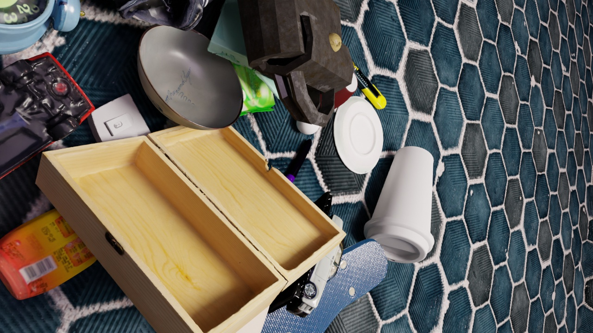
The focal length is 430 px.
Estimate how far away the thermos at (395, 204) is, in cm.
85.6
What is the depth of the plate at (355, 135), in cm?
84.6
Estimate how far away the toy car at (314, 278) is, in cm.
64.1
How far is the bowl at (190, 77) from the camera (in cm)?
54.5
